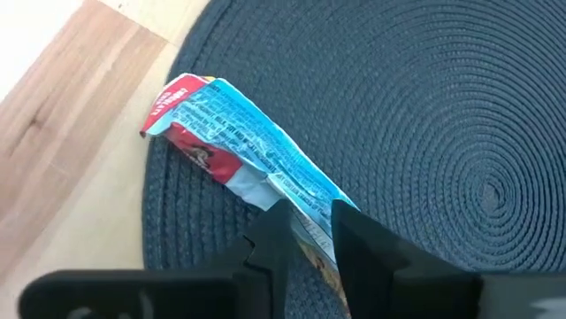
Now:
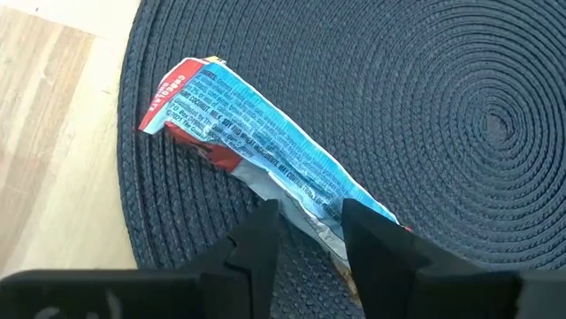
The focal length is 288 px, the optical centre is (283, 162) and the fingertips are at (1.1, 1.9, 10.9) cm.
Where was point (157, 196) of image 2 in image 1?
[178, 197]
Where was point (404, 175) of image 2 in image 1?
[405, 223]
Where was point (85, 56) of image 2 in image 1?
[154, 57]
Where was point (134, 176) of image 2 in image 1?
[161, 173]
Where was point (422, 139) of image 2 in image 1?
[426, 193]
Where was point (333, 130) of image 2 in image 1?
[350, 168]
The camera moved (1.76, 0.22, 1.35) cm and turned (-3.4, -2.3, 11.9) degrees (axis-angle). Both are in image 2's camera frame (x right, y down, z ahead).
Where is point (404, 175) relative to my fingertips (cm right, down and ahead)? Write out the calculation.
Match in image 1: (405, 223)
Lens distortion: small
Without the rotation = (405, 223) rotated by (3.4, 2.3, -11.9) degrees = (426, 179)
Parallax in x = 426 - 404 = 22 px
Pixels from centre = 426 - 283 = 143 px
Depth = (focal length × move right - pixels from centre × move ahead) / parallax = (288 × 1.76 - 143 × 1.35) / 22 = (506.88 - 193.05) / 22 = 313.83 / 22 = 14.3 cm
Right of the camera = (x - centre x) × depth / focal length = (404 - 283) × 14.3 / 288 = 6.0 cm
Down from the camera = (y - centre y) × depth / focal length = (175 - 162) × 14.3 / 288 = 0.6 cm
From the fingertips = (right, down, depth) - fingertips = (6.0, 0.6, 14.3) - (1.1, 1.9, 10.9) = (4.9, -1.3, 3.4) cm
Between the fingers? no
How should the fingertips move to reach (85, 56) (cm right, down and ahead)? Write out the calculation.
Match in image 1: (154, 57)
Lens distortion: small
Without the rotation = (154, 57) rotated by (3.4, 2.3, -11.9) degrees = (145, 68)
Parallax in x = 145 - 85 = 60 px
Pixels from centre = 145 - 283 = -138 px
Depth = (focal length × move right - pixels from centre × move ahead) / parallax = (288 × 1.76 - (-138) × 1.35) / 60 = (506.88 - (-186.3)) / 60 = 693.18 / 60 = 11.6 cm
Right of the camera = (x - centre x) × depth / focal length = (85 - 283) × 11.6 / 288 = -8.0 cm
Down from the camera = (y - centre y) × depth / focal length = (56 - 162) × 11.6 / 288 = -4.3 cm
From the fingertips = (right, down, depth) - fingertips = (-8.0, -4.3, 11.6) - (1.1, 1.9, 10.9) = (-9.1, -6.2, 0.7) cm
Between the fingers? no
